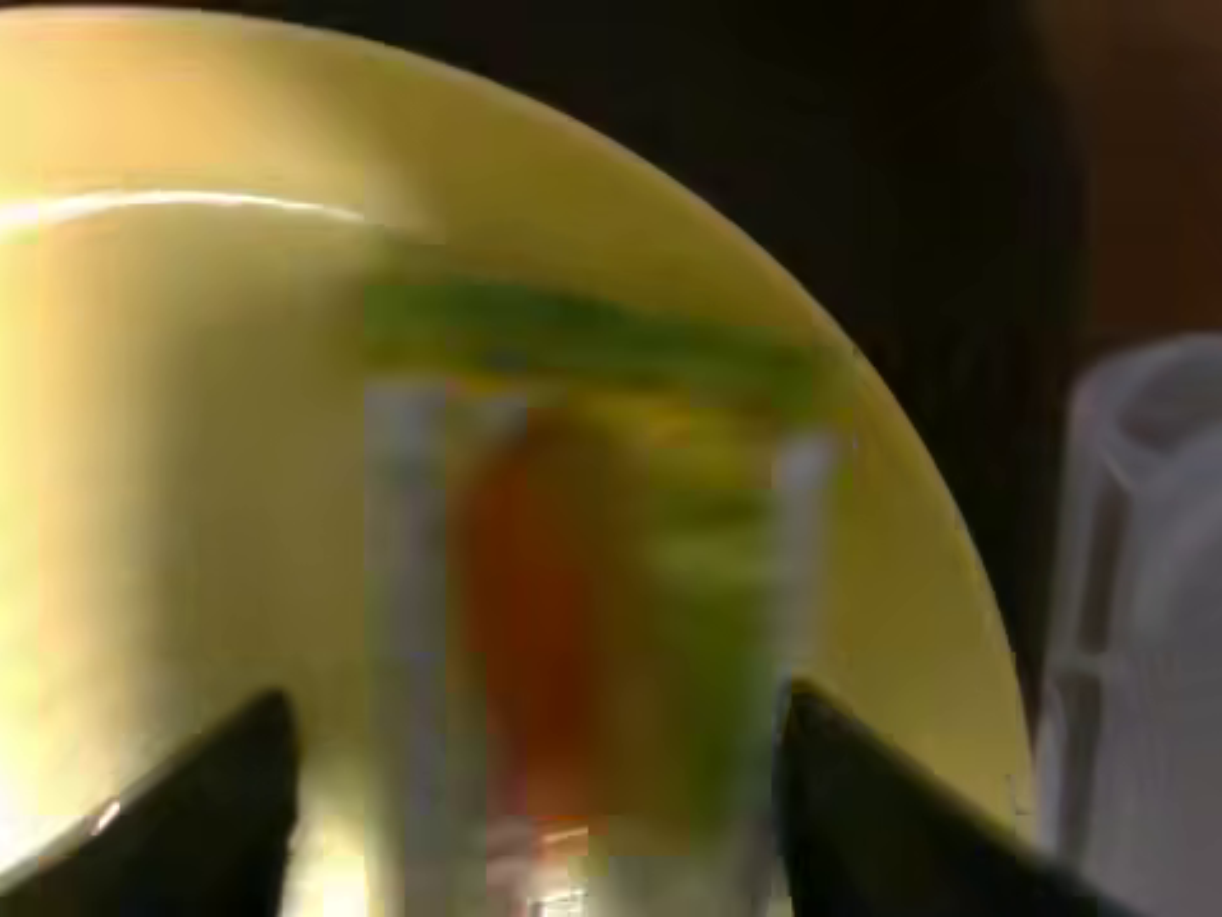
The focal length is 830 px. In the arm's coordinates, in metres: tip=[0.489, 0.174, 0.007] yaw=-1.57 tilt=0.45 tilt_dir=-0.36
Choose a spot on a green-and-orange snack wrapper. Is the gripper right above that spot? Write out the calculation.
Green-and-orange snack wrapper: pixel (566, 587)
Going straight down, the gripper lands at: (511, 743)
Gap right in the image ≈ 0.006 m
Gap up in the image ≈ 0.019 m
Image right, in the arm's axes = (cos(yaw), sin(yaw)) = (cos(-1.57), sin(-1.57)) = (0.001, -1.000)
Image up, in the arm's axes = (-sin(yaw), cos(yaw)) = (1.000, 0.001)
Move = gap right × image right + gap up × image up = 0.006 × (0.001, -1.000) + 0.019 × (1.000, 0.001) = (0.019, -0.006) m
Goal = tip + move = (0.489, 0.174) + (0.019, -0.006) = (0.508, 0.168) m
Distance to move = √(0.019² + (-0.006)²) = 0.01992 m
Lined up (within 0.02 m)? 0.01992 < 0.02, so yes
